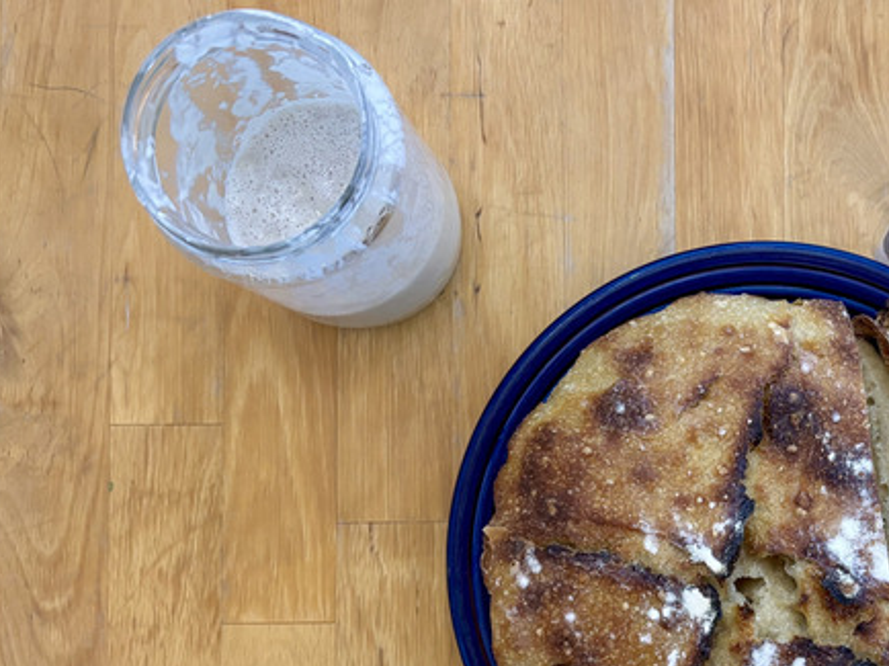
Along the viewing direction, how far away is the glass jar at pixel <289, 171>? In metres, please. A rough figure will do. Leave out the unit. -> 0.51
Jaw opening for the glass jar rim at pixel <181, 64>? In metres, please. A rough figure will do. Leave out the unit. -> 0.10
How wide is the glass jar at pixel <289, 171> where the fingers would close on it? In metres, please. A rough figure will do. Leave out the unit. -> 0.10
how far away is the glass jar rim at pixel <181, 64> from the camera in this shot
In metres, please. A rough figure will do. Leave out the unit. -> 0.49
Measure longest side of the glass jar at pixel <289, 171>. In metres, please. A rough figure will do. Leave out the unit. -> 0.14
